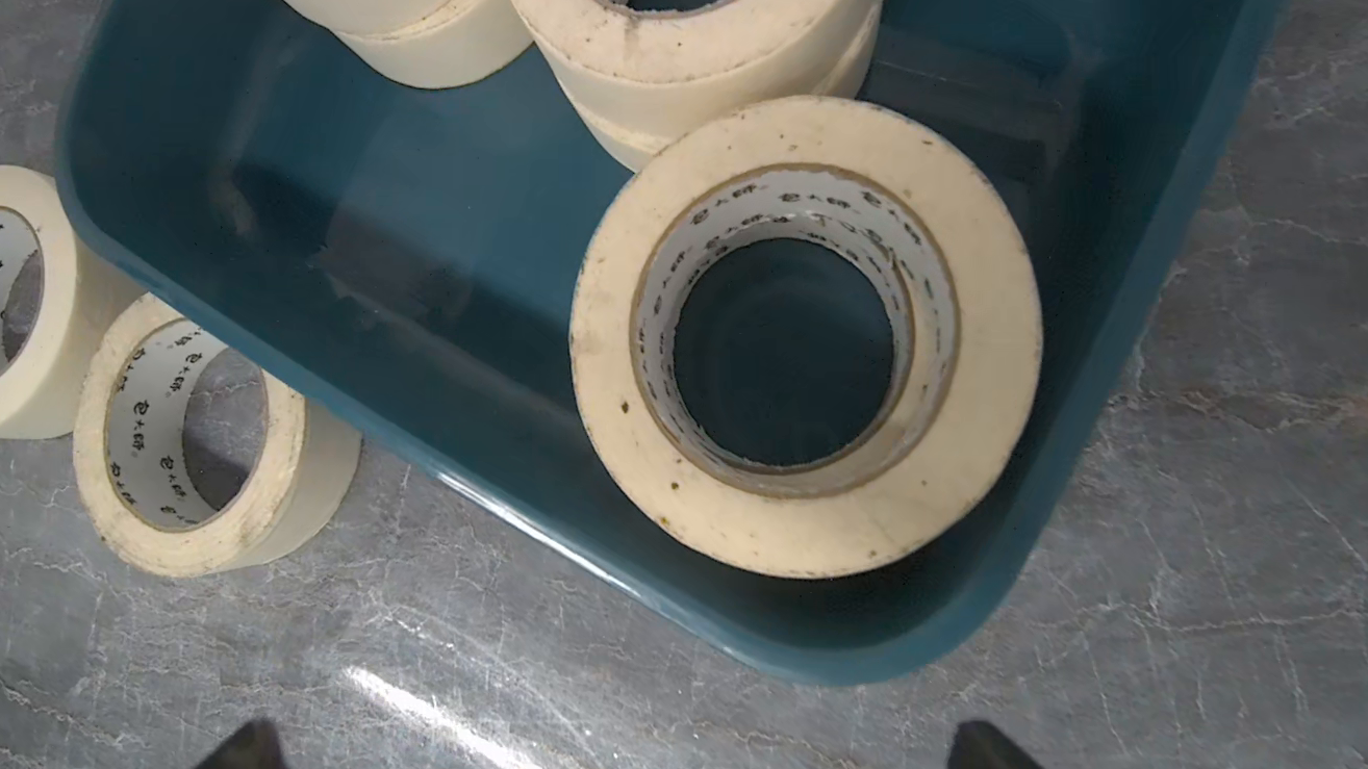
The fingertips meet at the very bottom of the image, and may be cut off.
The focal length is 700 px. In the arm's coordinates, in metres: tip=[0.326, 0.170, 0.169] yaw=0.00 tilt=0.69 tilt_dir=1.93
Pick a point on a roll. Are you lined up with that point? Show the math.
Roll: pixel (838, 175)
Where the gripper would land if it went straight down: (702, 645)
Offset right in the picture ≈ 0.036 m
Offset up in the picture ≈ 0.110 m
Picture right, in the arm's axes = (cos(yaw), sin(yaw)) = (cos(0.00), sin(0.00)) = (1.000, 0.000)
Picture up, in the arm's axes = (-sin(yaw), cos(yaw)) = (0.000, 1.000)
Move = offset right * picture right + offset up * picture up = 0.036 * (1.000, 0.000) + 0.110 * (0.000, 1.000) = (0.036, 0.110) m
Target = tip + move = (0.326, 0.170) + (0.036, 0.110) = (0.362, 0.280) m
Length of the move = sqrt(0.036^2 + 0.110^2) = 0.116 m
Lined up (within 0.02 m)? 0.116 >= 0.02, so no
